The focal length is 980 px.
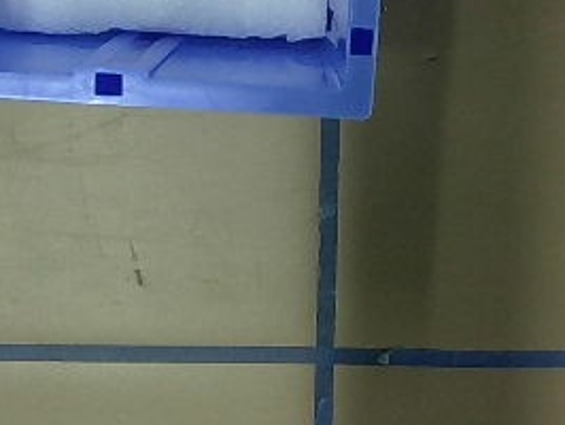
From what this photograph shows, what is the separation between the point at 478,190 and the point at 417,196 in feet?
0.108

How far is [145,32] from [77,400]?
0.216 meters

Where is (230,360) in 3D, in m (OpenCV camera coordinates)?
(-0.029, 0.082, 0.553)

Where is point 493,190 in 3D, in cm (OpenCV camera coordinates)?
(11.3, -1.2, 52.9)

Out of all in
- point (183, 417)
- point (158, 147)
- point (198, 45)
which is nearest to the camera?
point (198, 45)

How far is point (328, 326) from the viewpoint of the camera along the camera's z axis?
0.548 metres

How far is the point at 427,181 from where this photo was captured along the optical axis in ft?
1.729

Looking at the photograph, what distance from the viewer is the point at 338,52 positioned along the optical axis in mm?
407

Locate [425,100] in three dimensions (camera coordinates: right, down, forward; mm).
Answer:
(75, -59, 515)

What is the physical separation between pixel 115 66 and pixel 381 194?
194mm

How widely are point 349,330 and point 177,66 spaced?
0.682 ft

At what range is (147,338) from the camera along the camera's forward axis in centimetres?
54.9

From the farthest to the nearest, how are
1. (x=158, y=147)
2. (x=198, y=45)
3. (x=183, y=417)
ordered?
(x=183, y=417) > (x=158, y=147) > (x=198, y=45)

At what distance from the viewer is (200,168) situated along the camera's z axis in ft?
1.719

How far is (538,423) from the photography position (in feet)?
1.855

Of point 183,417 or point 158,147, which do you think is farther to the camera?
point 183,417

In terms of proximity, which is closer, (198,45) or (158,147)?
(198,45)

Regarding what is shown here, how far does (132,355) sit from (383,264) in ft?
0.485

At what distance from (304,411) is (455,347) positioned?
0.299 feet

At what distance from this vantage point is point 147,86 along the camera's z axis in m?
0.370

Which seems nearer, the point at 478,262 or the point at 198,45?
the point at 198,45

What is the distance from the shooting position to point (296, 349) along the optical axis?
55.2 centimetres

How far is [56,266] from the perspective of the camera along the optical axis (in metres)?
0.538
